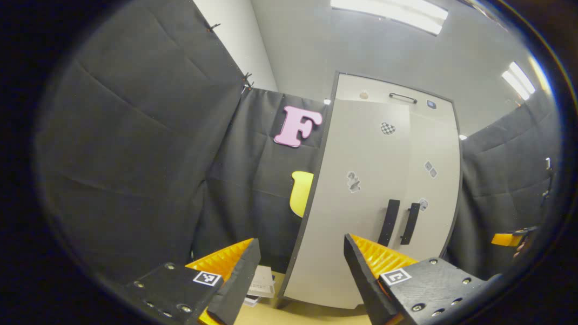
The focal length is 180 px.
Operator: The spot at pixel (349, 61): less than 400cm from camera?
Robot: Yes.
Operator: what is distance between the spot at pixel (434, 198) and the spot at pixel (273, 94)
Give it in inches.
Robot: Roughly 53.9in.
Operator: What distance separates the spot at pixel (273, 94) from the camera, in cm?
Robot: Roughly 134.5cm.
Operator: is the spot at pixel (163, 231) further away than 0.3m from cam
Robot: Yes.
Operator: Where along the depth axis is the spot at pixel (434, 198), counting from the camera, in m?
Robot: Roughly 0.447m.
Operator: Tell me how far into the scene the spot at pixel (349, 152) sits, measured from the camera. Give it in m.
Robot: Roughly 0.535m.
